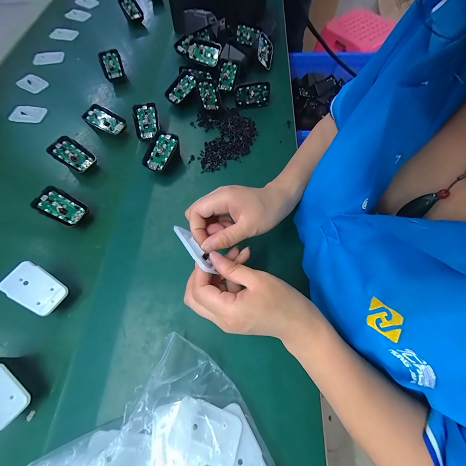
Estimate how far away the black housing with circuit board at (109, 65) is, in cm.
48.3
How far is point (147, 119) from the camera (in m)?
0.393
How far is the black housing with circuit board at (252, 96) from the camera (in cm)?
44.6
